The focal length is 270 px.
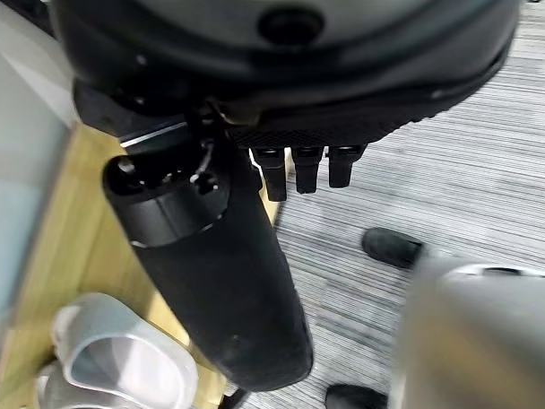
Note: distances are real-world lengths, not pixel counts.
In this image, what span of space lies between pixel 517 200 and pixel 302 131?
2.115ft

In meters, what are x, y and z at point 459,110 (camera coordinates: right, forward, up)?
(0.393, 0.571, 0.197)

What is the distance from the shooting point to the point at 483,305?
0.208 meters

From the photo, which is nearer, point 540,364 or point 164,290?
point 164,290

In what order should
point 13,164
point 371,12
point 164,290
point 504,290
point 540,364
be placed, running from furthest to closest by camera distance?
point 13,164 → point 504,290 → point 540,364 → point 164,290 → point 371,12

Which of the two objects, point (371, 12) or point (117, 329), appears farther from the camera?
point (117, 329)

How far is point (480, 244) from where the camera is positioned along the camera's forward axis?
1.698ft

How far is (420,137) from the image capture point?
581mm

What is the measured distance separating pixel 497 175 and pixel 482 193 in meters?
0.046

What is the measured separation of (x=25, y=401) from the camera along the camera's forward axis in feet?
1.086

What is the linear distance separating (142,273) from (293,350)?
1.107ft

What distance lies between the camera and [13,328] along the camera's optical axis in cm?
30.7

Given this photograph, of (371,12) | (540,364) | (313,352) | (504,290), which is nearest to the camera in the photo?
(371,12)

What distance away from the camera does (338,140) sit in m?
0.071

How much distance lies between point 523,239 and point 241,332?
64.2 cm

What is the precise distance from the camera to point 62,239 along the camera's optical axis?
338 mm

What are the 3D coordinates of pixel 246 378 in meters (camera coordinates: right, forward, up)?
(-0.009, 0.088, -0.057)

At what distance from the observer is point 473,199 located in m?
0.534

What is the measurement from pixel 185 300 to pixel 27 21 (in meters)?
0.384

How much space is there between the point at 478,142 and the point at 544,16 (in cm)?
30.2

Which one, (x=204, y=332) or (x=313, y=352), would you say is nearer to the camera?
(x=204, y=332)

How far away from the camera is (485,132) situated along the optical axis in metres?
0.550

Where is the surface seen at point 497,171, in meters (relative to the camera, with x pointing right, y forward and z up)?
(0.445, 0.532, 0.064)
